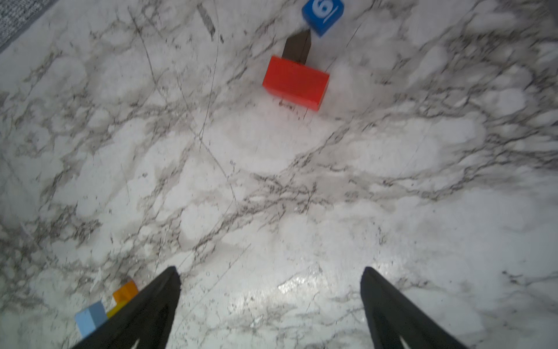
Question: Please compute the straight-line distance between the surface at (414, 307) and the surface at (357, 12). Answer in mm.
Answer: Roughly 237 millimetres.

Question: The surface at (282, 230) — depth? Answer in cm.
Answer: Depth: 23.0 centimetres.

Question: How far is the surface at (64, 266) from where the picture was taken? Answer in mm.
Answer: Its depth is about 326 millimetres.

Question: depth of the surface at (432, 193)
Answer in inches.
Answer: It's 7.5 inches away.

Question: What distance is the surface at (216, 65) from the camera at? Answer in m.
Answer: Somewhere near 0.239 metres.

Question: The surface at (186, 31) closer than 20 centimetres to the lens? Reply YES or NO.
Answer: NO.

